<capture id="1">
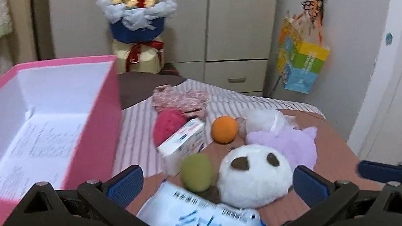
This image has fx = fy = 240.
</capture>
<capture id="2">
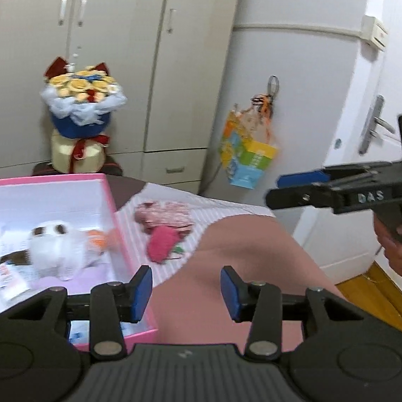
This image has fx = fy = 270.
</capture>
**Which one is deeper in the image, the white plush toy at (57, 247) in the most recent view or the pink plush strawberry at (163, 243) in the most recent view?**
The pink plush strawberry

